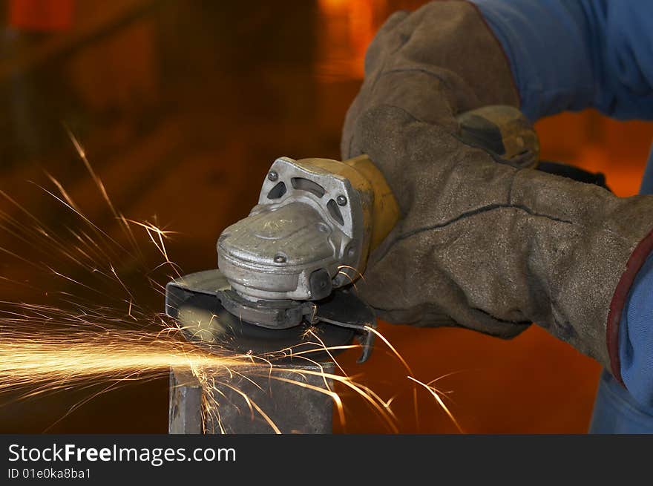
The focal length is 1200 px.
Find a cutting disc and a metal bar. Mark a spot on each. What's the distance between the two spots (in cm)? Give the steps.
Cutting disc: pixel (254, 337), depth ≈ 73.7 cm
Metal bar: pixel (263, 394), depth ≈ 73.4 cm
Offset across the image ≈ 3.5 cm
Depth offset = 73.7 - 73.4 = 0.3 cm
Straight-line distance = √(offset across the image² + depth offset²) = √(3.5² + 0.3²) = 3.5 cm
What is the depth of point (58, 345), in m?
0.904
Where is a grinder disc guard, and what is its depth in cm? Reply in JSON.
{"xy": [259, 340], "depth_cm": 73.5}
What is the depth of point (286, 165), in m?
0.771
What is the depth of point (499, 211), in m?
0.768
